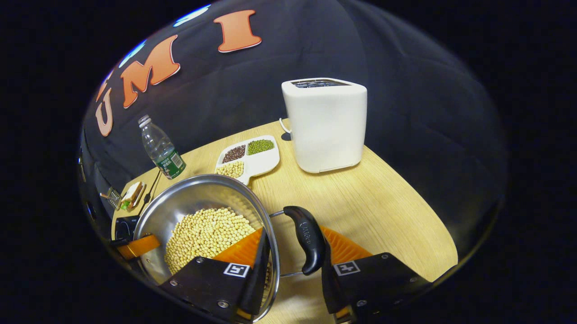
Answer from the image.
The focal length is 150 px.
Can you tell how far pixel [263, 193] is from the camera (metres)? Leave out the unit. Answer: 0.244
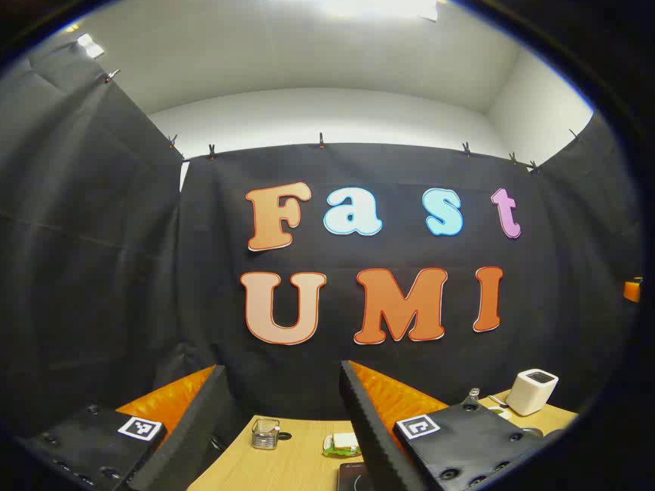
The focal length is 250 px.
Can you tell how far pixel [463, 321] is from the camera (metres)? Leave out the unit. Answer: 0.782
